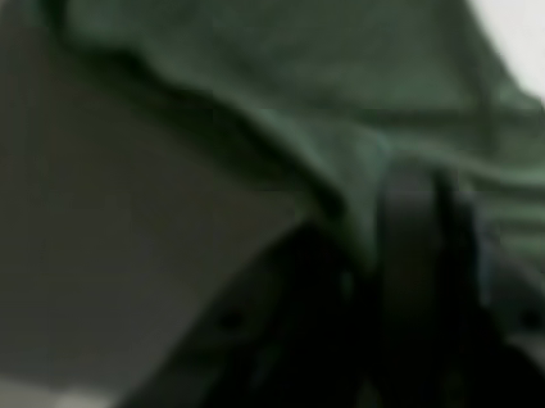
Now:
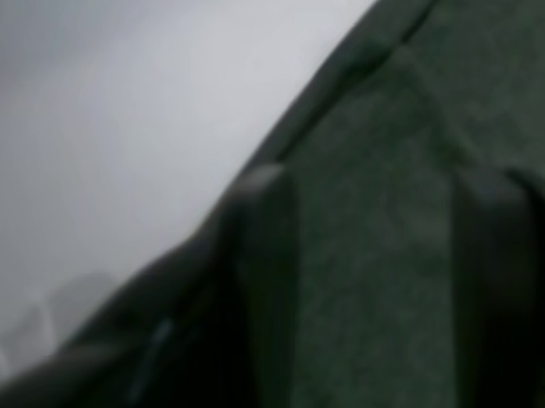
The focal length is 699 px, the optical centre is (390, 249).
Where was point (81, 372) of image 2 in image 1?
on the gripper
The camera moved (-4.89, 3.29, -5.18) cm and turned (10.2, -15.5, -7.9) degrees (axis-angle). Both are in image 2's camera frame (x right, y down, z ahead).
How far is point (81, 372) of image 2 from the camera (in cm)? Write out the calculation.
In image 1: it moves with the camera, so can't triangulate
Depth ≈ 7.2 cm
